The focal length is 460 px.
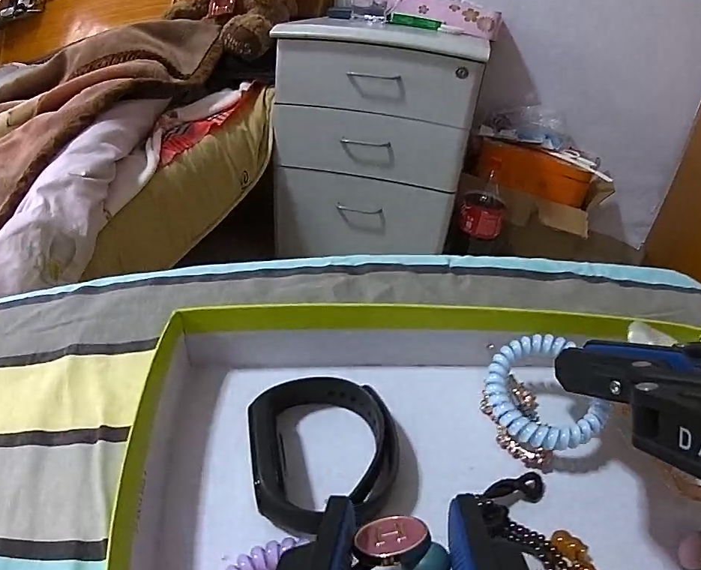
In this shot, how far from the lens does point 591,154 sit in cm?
116.9

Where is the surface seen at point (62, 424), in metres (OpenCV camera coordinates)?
(-0.129, 0.053, 0.169)

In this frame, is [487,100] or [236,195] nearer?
[236,195]

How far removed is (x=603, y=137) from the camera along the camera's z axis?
1130mm

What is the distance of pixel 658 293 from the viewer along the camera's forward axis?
28.5 cm

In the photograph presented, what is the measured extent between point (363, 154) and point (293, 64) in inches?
9.06

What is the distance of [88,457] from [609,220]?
144.9 centimetres

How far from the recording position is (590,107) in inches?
43.31

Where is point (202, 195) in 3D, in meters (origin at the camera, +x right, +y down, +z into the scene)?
(-0.254, -0.163, 0.765)

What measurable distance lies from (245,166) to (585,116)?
2.988ft

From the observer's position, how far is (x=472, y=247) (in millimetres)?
1050

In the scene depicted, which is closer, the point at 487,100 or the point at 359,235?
the point at 359,235

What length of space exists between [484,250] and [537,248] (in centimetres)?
17.3

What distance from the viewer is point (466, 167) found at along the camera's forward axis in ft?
3.40

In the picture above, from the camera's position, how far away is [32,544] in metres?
0.12

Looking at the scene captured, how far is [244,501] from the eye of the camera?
14.7 cm

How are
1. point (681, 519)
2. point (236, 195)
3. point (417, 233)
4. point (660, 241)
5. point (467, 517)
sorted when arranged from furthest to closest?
point (660, 241), point (417, 233), point (236, 195), point (681, 519), point (467, 517)

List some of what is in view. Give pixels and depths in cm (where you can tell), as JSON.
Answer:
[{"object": "teal bead", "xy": [427, 568], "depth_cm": 9.8}, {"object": "striped cloth", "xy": [1, 415], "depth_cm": 16.9}, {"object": "black band", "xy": [324, 452]}, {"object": "shallow tray", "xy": [148, 445], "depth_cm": 14.1}]
